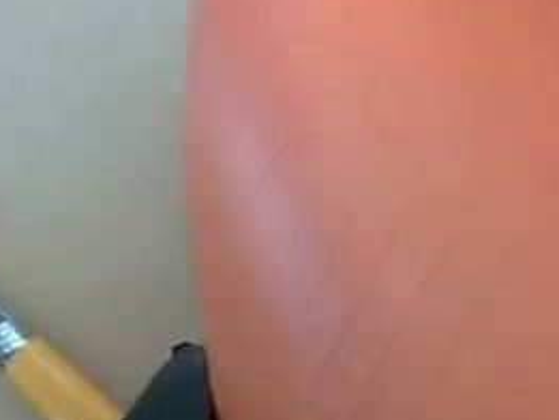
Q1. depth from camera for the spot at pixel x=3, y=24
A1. 17.2 cm

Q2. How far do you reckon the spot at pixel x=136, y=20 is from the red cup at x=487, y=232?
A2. 10.9 cm

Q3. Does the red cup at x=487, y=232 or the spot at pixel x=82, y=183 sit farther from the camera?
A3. the spot at pixel x=82, y=183

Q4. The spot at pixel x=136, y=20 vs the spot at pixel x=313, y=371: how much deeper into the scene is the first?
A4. 8.5 cm

